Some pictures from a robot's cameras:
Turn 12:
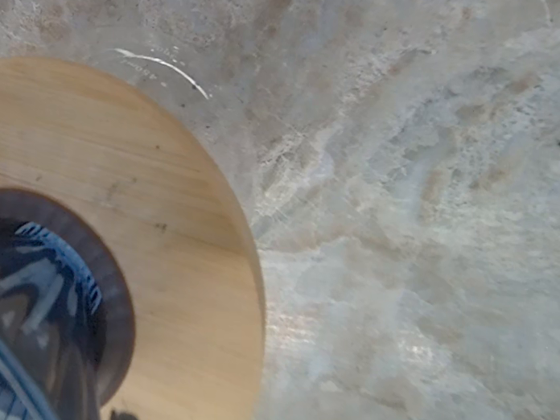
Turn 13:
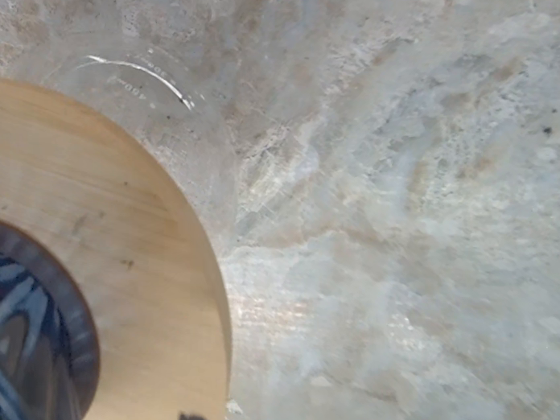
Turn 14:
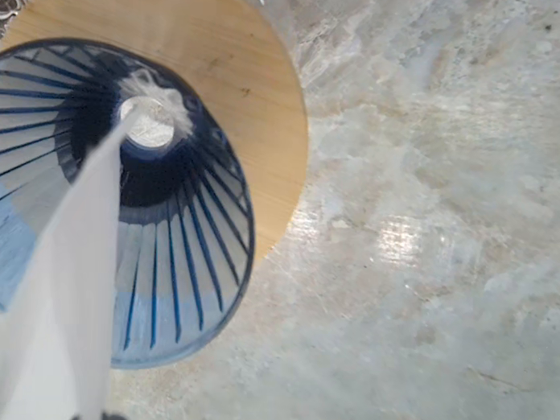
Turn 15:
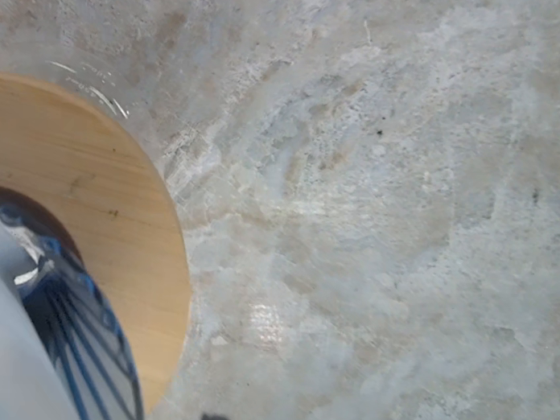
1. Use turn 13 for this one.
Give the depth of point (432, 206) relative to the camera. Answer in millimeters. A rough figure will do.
240
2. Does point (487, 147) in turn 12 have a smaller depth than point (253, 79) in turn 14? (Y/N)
N
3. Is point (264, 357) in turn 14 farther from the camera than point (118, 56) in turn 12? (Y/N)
Y
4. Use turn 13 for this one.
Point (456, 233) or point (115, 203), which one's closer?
point (115, 203)
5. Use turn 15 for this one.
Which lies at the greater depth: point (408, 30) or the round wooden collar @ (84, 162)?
point (408, 30)
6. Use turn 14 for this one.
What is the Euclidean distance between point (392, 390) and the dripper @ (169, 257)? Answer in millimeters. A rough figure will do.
244
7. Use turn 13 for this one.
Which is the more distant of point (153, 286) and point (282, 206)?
point (282, 206)
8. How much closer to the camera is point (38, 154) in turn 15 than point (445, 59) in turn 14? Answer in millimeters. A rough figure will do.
154
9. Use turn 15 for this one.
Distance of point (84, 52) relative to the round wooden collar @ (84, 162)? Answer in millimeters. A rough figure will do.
124
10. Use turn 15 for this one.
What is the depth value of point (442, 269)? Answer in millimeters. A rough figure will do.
316
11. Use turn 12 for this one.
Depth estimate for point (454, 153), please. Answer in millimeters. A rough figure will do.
237
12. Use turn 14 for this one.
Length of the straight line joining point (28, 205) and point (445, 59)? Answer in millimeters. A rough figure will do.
211
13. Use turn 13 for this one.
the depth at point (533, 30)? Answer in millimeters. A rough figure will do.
218
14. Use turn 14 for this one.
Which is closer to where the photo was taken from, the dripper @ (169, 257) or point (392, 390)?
dripper @ (169, 257)
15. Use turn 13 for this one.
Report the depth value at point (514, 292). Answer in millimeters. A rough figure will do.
251
